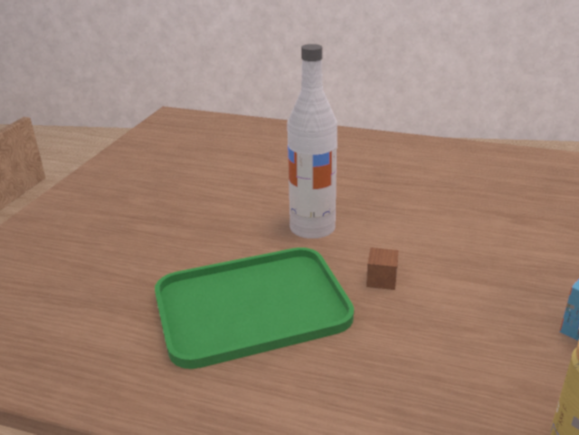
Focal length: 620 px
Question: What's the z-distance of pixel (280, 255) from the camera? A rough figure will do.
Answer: I'd say 0.94 meters.

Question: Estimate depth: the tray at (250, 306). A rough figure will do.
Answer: Roughly 0.85 meters.

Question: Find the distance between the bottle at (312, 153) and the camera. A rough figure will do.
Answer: It's roughly 0.92 meters from the lens.

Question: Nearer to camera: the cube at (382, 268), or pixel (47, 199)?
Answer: The cube at (382, 268) is in front.

